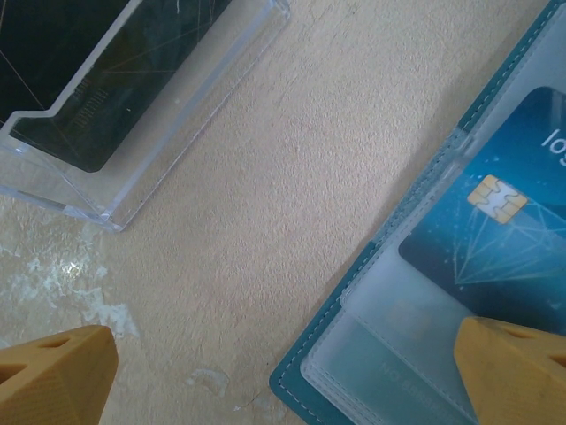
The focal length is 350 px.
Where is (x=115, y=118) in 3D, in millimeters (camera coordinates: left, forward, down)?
(57, 120, -32)

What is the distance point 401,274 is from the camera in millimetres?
102

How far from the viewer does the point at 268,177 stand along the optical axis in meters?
0.121

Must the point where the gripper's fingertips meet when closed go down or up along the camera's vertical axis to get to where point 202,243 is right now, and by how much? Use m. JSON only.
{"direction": "up", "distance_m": 0.023}

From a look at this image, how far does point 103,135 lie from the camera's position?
12.1 cm

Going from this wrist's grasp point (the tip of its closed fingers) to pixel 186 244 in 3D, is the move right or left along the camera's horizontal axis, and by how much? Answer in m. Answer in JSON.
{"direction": "left", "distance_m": 0.035}

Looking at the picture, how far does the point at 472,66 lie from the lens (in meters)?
0.110

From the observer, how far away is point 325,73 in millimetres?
120

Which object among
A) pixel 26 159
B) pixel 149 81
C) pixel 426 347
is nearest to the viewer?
pixel 426 347

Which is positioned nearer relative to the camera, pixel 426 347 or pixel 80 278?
pixel 426 347

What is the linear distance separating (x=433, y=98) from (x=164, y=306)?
117mm

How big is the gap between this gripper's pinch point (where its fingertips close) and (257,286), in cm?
2.7

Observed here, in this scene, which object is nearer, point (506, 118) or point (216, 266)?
point (506, 118)

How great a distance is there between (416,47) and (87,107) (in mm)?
109

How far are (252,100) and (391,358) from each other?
0.316ft

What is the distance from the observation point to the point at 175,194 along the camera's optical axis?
0.420 feet

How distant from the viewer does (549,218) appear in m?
0.086

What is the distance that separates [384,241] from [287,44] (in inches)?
3.03

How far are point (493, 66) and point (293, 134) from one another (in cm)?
6.7

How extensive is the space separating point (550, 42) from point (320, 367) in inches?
4.66

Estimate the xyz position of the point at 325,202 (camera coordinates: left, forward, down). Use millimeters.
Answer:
(-15, 116, -3)

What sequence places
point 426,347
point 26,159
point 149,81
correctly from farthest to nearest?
point 26,159, point 149,81, point 426,347

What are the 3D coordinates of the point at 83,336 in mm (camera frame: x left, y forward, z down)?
(48, 83, 31)

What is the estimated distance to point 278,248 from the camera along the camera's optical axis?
0.387ft

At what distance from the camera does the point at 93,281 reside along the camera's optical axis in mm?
132

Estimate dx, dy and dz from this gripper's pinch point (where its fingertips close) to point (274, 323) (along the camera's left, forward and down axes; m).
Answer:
(0.002, 0.022, 0.004)
